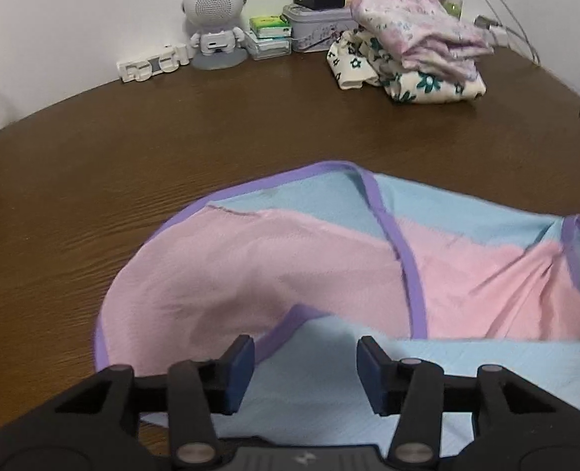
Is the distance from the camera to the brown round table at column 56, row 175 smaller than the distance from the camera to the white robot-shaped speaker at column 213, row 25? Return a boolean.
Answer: True
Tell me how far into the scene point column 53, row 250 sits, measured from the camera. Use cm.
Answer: 27.5
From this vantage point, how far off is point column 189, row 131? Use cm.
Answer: 37.2
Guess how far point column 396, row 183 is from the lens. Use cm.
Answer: 30.2
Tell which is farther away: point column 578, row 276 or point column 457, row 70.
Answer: point column 457, row 70
